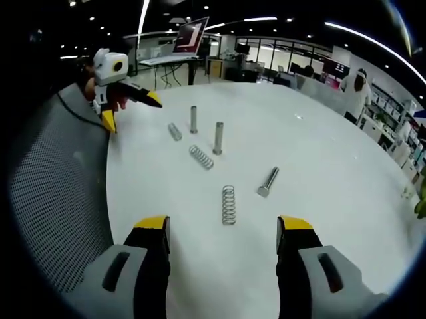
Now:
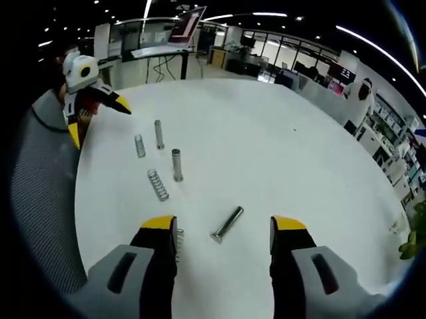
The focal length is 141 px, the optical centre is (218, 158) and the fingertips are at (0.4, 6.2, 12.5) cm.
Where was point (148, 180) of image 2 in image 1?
[190, 156]
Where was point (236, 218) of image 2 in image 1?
[274, 176]
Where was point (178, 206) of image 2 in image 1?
[223, 172]
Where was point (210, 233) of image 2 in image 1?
[258, 187]
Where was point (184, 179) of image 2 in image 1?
[222, 153]
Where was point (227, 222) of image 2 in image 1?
[268, 179]
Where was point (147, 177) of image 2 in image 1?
[189, 154]
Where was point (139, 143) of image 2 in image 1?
[174, 129]
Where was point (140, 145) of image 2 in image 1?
[175, 131]
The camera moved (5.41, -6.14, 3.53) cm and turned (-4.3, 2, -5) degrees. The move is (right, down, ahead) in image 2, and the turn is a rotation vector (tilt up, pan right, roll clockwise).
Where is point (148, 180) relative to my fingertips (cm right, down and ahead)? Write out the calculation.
Match in image 1: (190, 156)
Lens distortion: too large to triangulate
Estimated depth ≈ 20.4 cm
Right of the camera ≈ -11.0 cm
Down from the camera ≈ 3.6 cm
Offset = (right, down, depth) - fingertips = (-11.0, 3.6, 20.4) - (0.4, 6.2, 12.5) = (-11.4, -2.6, 7.9) cm
Would the fingertips close on that exact spot? no
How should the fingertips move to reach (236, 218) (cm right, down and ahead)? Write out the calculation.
Match in image 1: (274, 176)
Lens distortion: small
With the camera's turn undone = (274, 176) rotated by (4.3, -2, 5) degrees = (267, 170)
Shift in y = 170 - 218 = -48 px
Pixels from centre = 170 - 158 = 12 px
Depth = (focal length * move down - pixels from centre * move ahead) / shift = (141 * (-6.14) - 12 * 3.53) / (-48) = (-865.74 - 42.36) / (-48) = -908.1 / (-48) = 18.9 cm
Right of the camera ≈ 2.7 cm
Down from the camera ≈ 8.7 cm
Offset = (right, down, depth) - fingertips = (2.7, 8.7, 18.9) - (0.4, 6.2, 12.5) = (2.3, 2.5, 6.4) cm
Would the fingertips close on that exact spot? no
